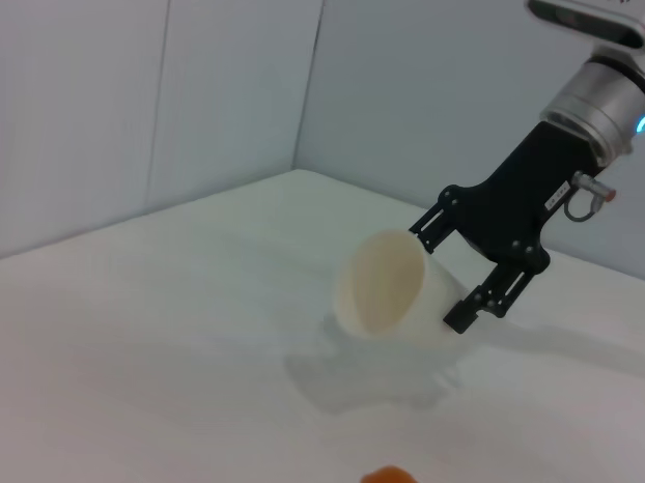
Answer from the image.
Which one is more in the foreground, the point at <259, 109> or the point at <147, 240>?

point at <147, 240>

please estimate depth for the point at <319, 52>
In inches, please. A rough figure will do. Digits only.

37

Tell me the distance from the viewpoint to the point at <106, 460>. In inches, please. A rough figure will do. Digits only.

13

